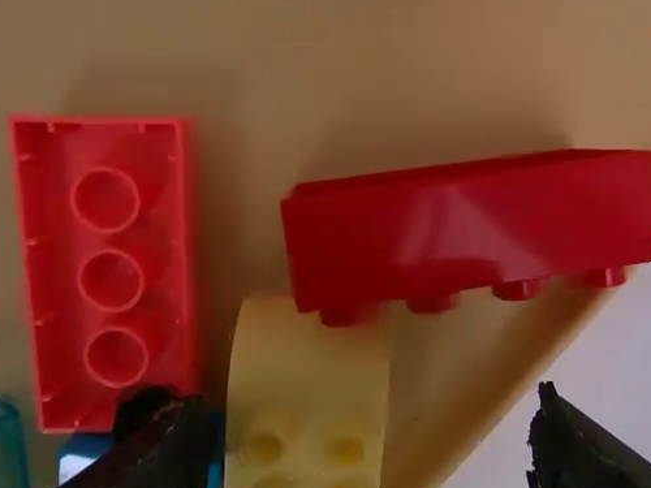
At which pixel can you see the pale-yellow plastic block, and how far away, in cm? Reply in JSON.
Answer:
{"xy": [307, 397], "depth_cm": 10.0}

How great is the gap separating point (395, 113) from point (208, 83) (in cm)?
4.1

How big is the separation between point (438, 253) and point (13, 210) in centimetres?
9.4

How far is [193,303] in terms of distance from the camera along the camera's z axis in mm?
107

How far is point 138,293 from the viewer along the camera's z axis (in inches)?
4.12

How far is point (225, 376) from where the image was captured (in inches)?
4.88

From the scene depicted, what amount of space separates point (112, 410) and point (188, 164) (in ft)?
0.178

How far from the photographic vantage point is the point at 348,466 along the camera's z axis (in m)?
0.101

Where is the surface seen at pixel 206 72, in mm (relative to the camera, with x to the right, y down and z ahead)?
(-26, -37, 111)

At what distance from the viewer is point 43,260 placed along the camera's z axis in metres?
0.106

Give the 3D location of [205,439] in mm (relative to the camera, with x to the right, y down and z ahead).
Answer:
(-22, 35, 94)

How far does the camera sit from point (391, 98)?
112mm

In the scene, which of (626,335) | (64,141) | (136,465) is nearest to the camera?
(136,465)

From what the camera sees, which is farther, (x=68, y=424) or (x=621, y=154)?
(x=68, y=424)

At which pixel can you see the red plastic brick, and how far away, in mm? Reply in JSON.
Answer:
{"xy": [478, 224], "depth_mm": 86}

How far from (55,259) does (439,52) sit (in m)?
0.092

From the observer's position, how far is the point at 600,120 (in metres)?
0.112

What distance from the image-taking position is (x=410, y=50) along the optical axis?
110 mm

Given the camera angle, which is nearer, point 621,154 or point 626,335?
point 621,154
